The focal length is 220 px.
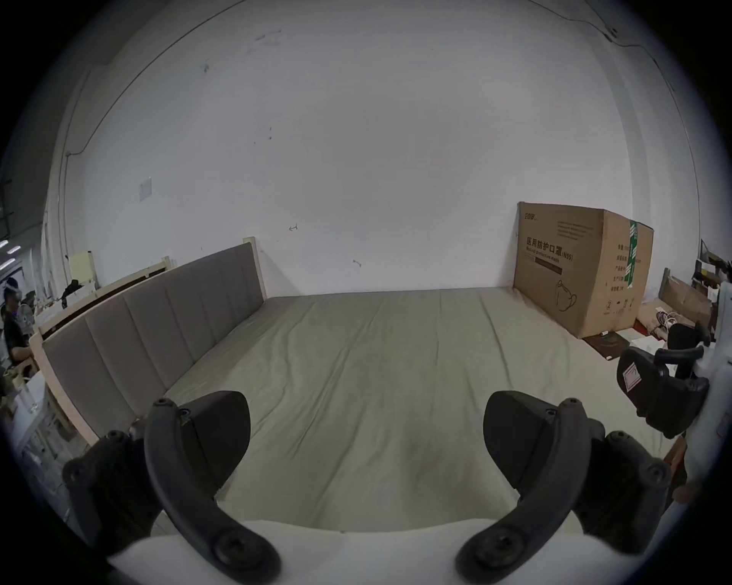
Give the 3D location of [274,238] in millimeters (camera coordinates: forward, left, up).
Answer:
(1129, 516, 309)

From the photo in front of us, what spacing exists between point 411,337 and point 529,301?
695 mm

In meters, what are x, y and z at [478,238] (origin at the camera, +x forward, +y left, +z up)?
(1.048, -0.604, 0.299)

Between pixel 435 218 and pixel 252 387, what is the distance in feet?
3.500

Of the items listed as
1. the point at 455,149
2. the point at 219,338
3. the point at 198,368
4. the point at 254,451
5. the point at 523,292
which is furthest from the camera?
the point at 523,292

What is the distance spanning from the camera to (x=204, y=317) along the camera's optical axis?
0.719 metres

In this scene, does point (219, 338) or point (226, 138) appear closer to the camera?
point (219, 338)

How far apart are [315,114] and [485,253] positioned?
1.184 meters

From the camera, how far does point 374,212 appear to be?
1.046m

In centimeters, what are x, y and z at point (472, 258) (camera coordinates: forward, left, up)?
(109.1, -57.8, 19.1)

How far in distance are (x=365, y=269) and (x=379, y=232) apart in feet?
0.703

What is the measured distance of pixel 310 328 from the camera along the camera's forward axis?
2.790 ft

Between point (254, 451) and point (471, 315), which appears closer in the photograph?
point (254, 451)

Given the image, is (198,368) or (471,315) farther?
(471,315)

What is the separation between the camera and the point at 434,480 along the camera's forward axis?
0.280 meters

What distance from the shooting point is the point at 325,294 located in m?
1.198

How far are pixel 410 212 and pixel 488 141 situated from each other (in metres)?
0.606

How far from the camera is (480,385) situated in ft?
1.575

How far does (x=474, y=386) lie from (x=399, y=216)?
0.849 metres

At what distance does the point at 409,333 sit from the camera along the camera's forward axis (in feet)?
2.481

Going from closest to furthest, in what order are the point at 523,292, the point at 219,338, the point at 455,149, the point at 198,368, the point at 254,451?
1. the point at 254,451
2. the point at 198,368
3. the point at 219,338
4. the point at 455,149
5. the point at 523,292

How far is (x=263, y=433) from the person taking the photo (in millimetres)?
391

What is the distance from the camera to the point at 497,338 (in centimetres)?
66.0
